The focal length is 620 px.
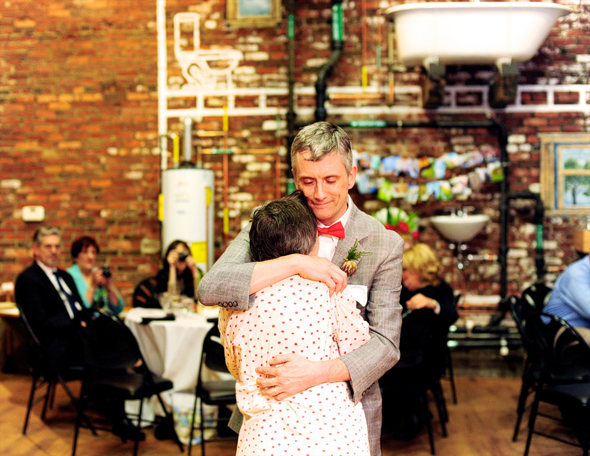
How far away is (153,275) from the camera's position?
5844 millimetres

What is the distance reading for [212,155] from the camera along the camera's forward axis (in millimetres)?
5750

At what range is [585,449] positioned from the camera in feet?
10.2

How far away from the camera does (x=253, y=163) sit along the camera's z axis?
572 cm

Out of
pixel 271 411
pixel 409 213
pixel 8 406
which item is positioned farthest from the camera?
pixel 409 213

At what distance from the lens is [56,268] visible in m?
4.47

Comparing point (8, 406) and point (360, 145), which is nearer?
point (8, 406)

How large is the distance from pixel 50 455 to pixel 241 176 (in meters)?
2.92

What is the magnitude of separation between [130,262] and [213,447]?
8.39 ft

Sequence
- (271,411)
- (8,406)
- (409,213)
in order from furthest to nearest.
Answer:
(409,213) > (8,406) > (271,411)

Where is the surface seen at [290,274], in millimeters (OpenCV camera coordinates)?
(-11, 109, 1453)

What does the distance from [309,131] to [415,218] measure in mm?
3931

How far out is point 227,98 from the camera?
225 inches

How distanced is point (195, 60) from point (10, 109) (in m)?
1.85

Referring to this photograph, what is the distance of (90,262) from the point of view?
4.76m

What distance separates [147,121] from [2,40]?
63.3 inches

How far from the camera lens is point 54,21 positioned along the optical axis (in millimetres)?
5867

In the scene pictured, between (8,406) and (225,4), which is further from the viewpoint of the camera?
(225,4)

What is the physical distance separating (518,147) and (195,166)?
2906mm

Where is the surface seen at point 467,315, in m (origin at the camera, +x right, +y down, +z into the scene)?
(1.54, 0.78, 5.54)

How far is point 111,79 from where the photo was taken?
5.83 meters

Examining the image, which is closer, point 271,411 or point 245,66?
point 271,411

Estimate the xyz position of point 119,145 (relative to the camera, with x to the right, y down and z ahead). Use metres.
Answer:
(-1.64, -0.77, 5.84)
